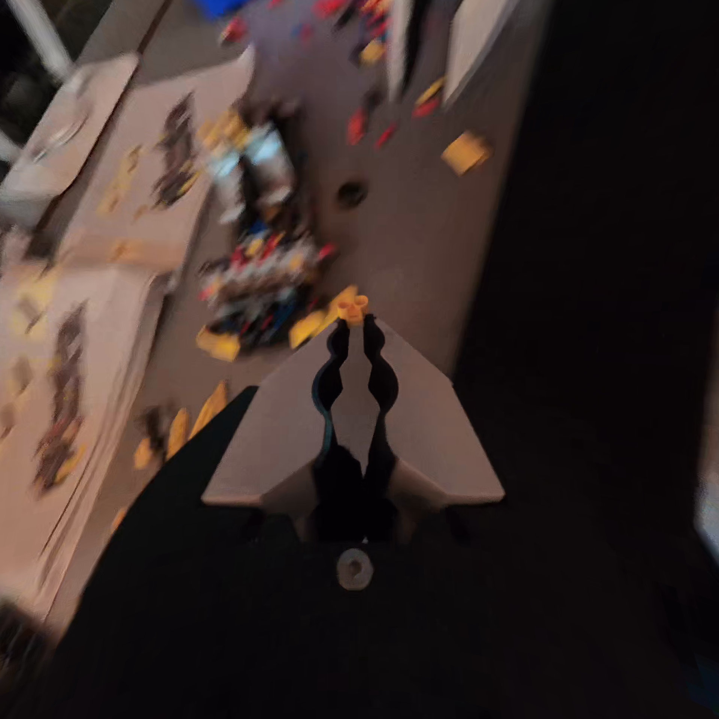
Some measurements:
Input: Please report the distance between the lens and pixel 542,263.
Output: 0.152 meters.
Input: Please determine how far apart pixel 15,198 and pixel 718,194 are.
Output: Around 0.698 meters, point to point.
Input: Who is nearer to the camera, pixel 366,438 or pixel 32,603?
Output: Closer: pixel 366,438
Input: Camera-to-pixel 706,572 range?
Output: It's 0.113 meters away.
